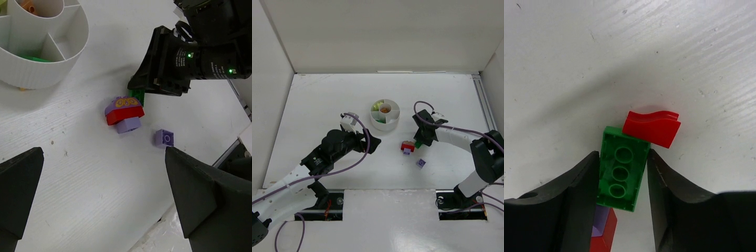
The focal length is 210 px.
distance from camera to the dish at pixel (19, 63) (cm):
23.0
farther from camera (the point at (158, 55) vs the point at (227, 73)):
point at (158, 55)
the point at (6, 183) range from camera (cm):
9.6
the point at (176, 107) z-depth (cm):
48.6
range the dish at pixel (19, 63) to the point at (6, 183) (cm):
18.0
